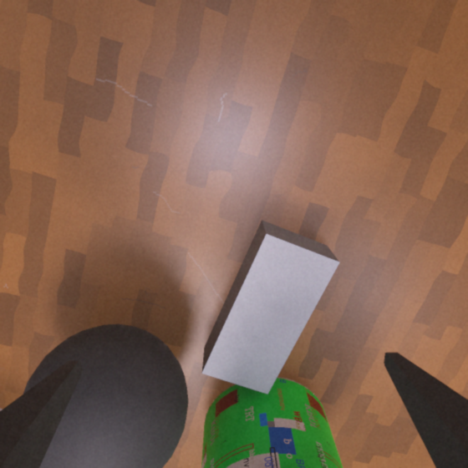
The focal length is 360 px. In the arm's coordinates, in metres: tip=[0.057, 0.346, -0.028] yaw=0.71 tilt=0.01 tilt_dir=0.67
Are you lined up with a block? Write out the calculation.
Block: at (267, 307)
Going straight down, the gripper lands at: (231, 285)
Error right in the image ≈ 0.015 m
Error up in the image ≈ -0.001 m
Image right, in the arm's axes = (cos(yaw), sin(yaw)) = (cos(0.71), sin(0.71)) = (0.758, 0.652)
Image up, in the arm's axes = (-sin(yaw), cos(yaw)) = (-0.652, 0.758)
Move = error right × image right + error up × image up = 0.015 × (0.758, 0.652) + (-0.001) × (-0.652, 0.758) = (0.012, 0.009) m
Target = tip + move = (0.057, 0.346) + (0.012, 0.009) = (0.069, 0.355) m
Distance to move = √(0.012² + 0.009²) = 0.015 m
Lined up (within 0.02 m)? 0.015 < 0.02, so yes
